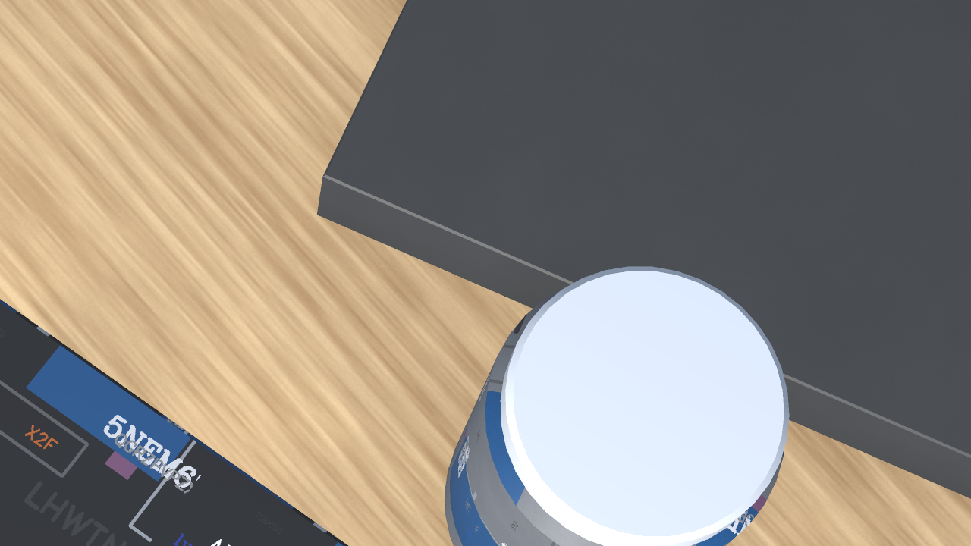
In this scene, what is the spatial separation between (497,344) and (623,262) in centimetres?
5.8

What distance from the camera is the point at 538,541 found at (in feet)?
2.13

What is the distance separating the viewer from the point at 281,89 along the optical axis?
80.1cm

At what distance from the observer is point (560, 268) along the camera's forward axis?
750mm

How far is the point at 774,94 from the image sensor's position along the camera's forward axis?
0.78 meters

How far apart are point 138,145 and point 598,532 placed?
254 millimetres

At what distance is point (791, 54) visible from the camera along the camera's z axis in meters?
0.79

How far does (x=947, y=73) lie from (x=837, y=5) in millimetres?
46

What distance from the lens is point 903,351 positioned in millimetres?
756

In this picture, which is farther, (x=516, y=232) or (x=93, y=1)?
(x=93, y=1)

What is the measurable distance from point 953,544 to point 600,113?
194 millimetres

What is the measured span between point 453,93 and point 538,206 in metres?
0.05

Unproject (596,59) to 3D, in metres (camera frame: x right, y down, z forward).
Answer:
(0.039, -0.074, 0.776)

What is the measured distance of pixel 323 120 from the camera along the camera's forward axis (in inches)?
31.47

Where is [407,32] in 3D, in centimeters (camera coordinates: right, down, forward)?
(-2.7, -8.3, 77.1)

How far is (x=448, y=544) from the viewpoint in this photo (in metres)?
0.76

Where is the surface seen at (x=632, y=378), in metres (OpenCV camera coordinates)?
(0.042, 0.030, 0.636)

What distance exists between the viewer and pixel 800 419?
30.70 inches

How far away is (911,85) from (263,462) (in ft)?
0.86
